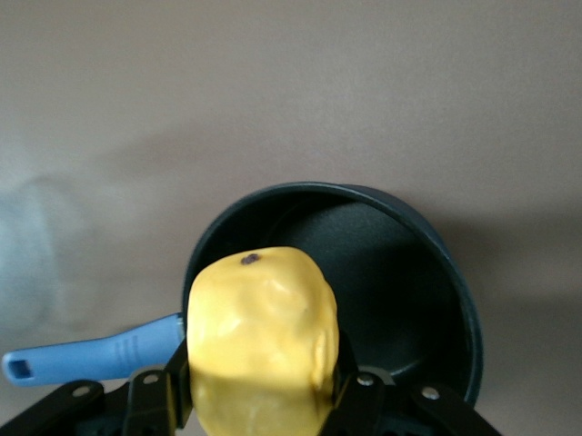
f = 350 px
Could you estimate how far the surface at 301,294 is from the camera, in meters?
0.121 m
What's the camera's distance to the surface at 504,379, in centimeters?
23.7 cm
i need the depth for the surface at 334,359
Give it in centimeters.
12.4 cm
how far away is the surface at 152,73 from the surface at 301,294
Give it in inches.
10.8 in
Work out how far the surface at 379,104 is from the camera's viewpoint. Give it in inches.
9.6 in
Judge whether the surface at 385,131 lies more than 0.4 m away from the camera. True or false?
false
